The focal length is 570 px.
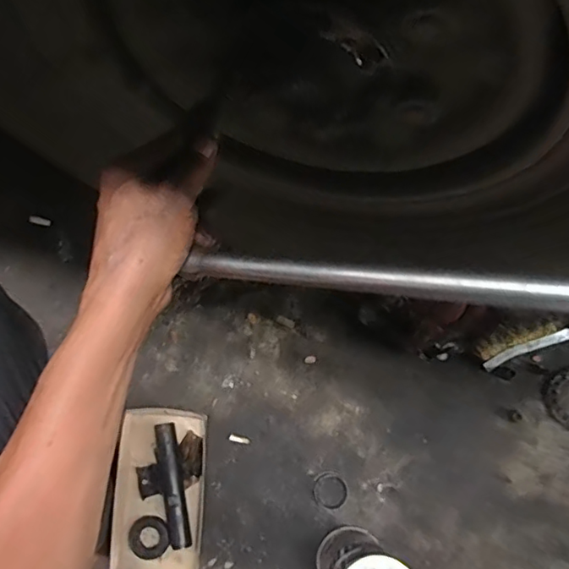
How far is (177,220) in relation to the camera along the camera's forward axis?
342 mm

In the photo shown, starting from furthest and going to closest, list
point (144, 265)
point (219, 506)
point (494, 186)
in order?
point (219, 506)
point (494, 186)
point (144, 265)

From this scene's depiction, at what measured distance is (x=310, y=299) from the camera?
784 mm

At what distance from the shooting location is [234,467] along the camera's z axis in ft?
2.424

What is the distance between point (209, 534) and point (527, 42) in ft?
2.054

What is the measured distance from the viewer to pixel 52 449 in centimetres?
31.0

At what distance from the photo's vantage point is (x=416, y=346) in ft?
2.530

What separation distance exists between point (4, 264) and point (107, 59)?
41.5 cm

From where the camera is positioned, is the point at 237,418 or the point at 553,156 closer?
the point at 553,156

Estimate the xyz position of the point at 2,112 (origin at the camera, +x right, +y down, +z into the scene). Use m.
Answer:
(-0.242, -0.148, 0.482)

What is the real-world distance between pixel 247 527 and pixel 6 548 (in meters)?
0.476

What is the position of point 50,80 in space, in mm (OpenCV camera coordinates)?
(-195, -169, 469)

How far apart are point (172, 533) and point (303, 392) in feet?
0.812

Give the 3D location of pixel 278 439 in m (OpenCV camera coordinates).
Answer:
(-0.008, 0.209, 0.753)

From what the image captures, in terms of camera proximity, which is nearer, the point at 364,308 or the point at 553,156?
the point at 553,156

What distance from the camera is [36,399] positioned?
0.319m

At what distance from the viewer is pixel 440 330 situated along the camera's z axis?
77.4 centimetres

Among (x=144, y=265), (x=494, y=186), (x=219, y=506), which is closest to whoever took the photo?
(x=144, y=265)

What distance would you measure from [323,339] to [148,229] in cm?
48.0

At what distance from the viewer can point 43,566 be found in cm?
30.0

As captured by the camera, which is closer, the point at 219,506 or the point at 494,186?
the point at 494,186

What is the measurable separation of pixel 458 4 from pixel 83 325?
0.298 m

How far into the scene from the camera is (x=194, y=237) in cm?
36.5
